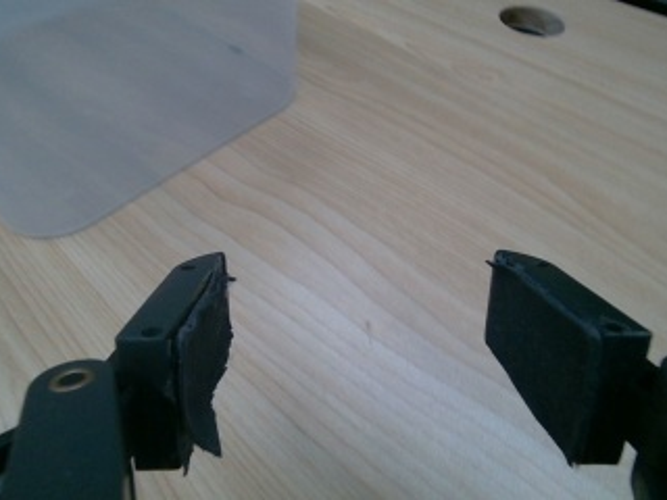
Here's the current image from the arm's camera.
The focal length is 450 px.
How far into the scene is the spot at (299, 409), counting from the camera?
approx. 6.3 inches
From the camera's point of view, which is nearer: the spot at (338, 407) or the spot at (472, 301)?
the spot at (338, 407)
Quick check: how far is the spot at (338, 407) from the spot at (219, 69)?
approx. 6.3 inches
Depth comparison between the spot at (219, 69) and the spot at (17, 28): which is farther?
the spot at (219, 69)
Can you tell how far the spot at (326, 309) is from the camera?
approx. 7.2 inches
need distance the spot at (326, 309) to the spot at (472, 301)
approx. 2.4 inches
Estimate the camera's range to the spot at (105, 230).
approx. 8.0 inches
Taking depth into account, what's the distance between the spot at (105, 230) and the spot at (299, 409)?
approx. 4.8 inches
